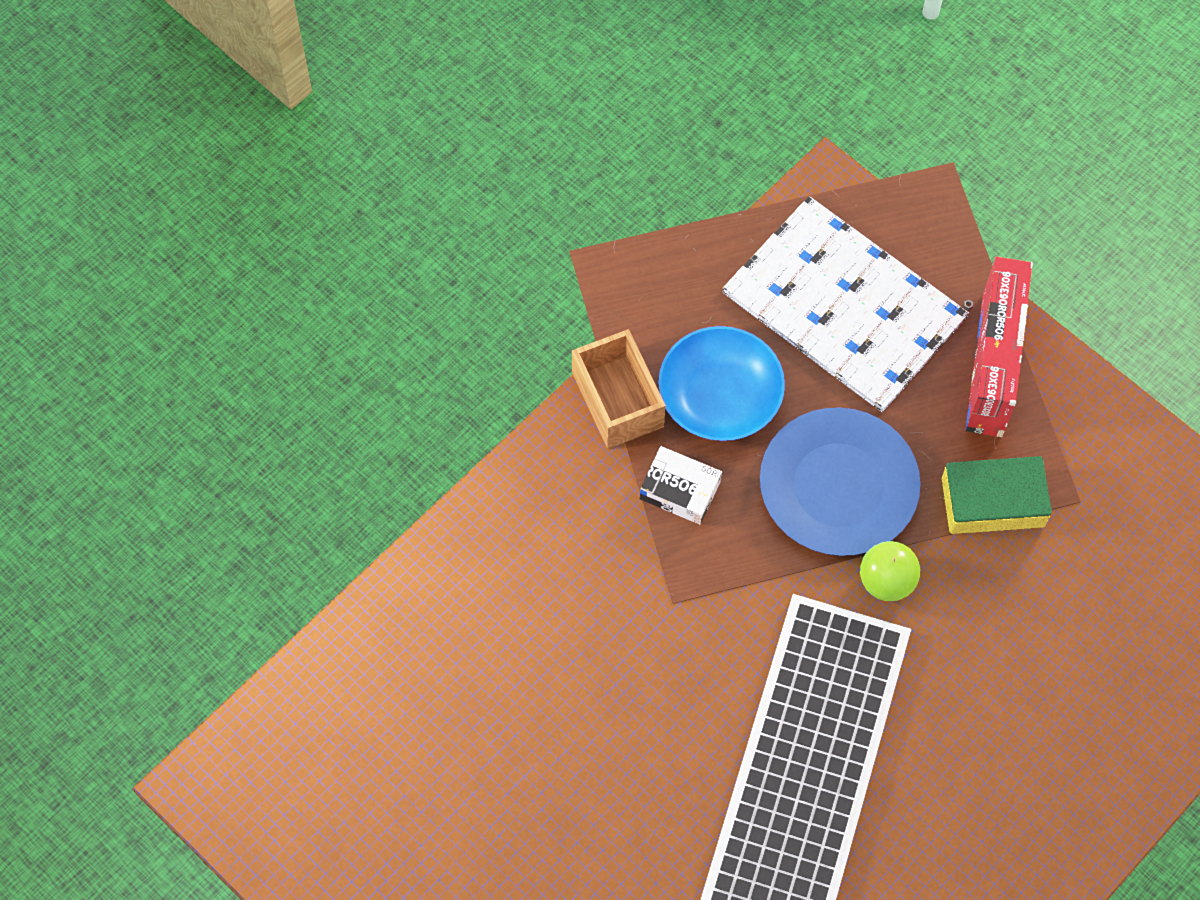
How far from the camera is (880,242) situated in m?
2.67

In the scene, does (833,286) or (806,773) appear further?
(833,286)

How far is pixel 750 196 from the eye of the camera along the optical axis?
3.75 meters

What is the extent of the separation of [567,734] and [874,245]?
0.67 meters

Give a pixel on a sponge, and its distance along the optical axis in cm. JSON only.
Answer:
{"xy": [996, 494], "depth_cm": 250.3}

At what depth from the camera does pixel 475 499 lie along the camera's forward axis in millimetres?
2542

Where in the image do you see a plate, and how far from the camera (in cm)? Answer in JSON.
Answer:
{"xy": [840, 481], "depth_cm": 254.7}

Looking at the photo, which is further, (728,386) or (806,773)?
(728,386)

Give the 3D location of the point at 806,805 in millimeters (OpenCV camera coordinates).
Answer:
(212, 365, 2390)

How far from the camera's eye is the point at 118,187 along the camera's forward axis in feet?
12.31

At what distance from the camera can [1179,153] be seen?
378.9 centimetres

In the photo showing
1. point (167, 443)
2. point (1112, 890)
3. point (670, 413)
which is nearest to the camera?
point (1112, 890)

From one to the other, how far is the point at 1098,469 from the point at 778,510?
0.36 m

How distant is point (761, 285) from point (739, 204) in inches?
44.52

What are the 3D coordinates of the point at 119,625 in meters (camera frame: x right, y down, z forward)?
(-0.713, 0.260, 3.456)

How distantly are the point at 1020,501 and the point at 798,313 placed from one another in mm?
332

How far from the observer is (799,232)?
2.66 metres

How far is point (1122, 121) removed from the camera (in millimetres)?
3812

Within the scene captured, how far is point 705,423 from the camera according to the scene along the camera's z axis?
2.57 meters
